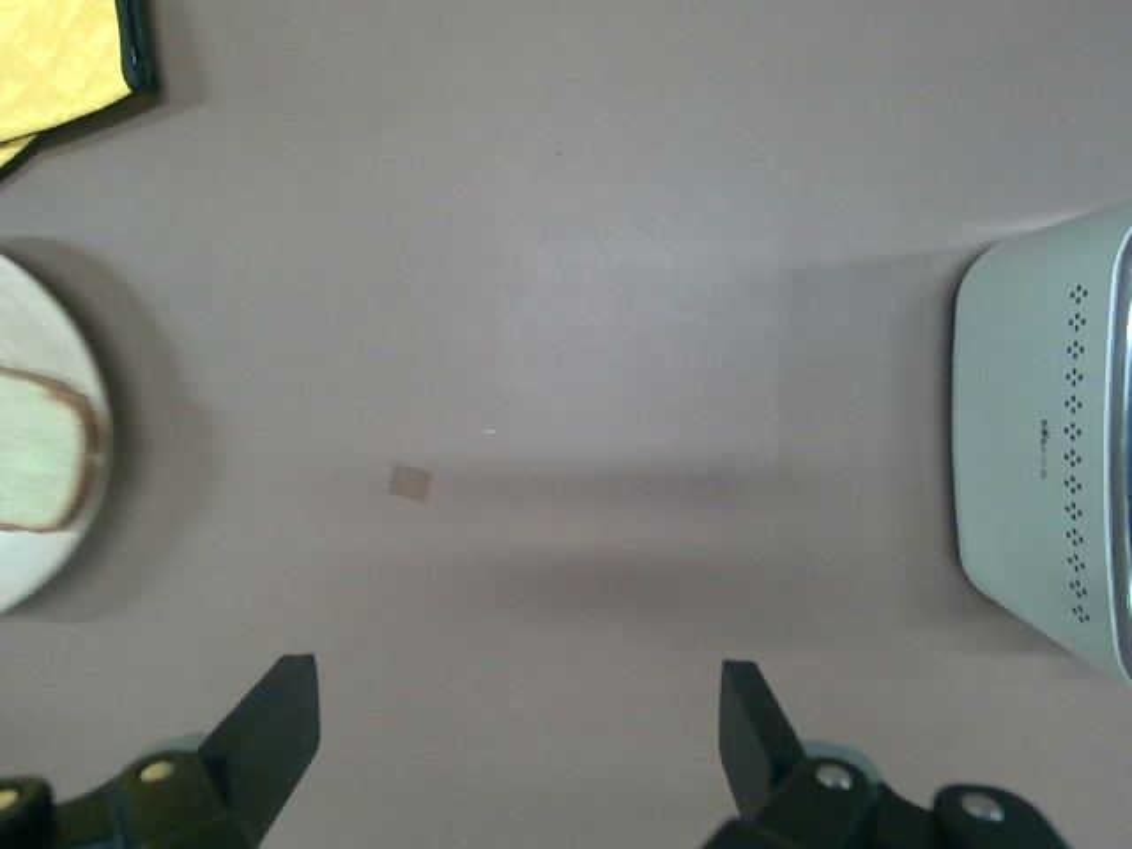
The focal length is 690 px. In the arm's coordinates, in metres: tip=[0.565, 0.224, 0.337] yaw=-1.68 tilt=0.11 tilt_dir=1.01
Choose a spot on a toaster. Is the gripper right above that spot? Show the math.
Toaster: at (1047, 513)
Spot straight below the gripper: (599, 477)
Offset right in the picture: about 0.245 m
Offset up in the picture: about -0.002 m
Picture right, in the arm's axes = (cos(yaw), sin(yaw)) = (cos(-1.68), sin(-1.68)) = (-0.109, -0.994)
Picture up, in the arm's axes = (-sin(yaw), cos(yaw)) = (0.994, -0.109)
Move = offset right * picture right + offset up * picture up = 0.245 * (-0.109, -0.994) + (-0.002) * (0.994, -0.109) = (-0.029, -0.243) m
Target = tip + move = (0.565, 0.224) + (-0.029, -0.243) = (0.536, -0.019) m
Length of the move = sqrt((-0.029)^2 + (-0.243)^2) = 0.245 m
Lined up (within 0.02 m)? 0.245 >= 0.02, so no
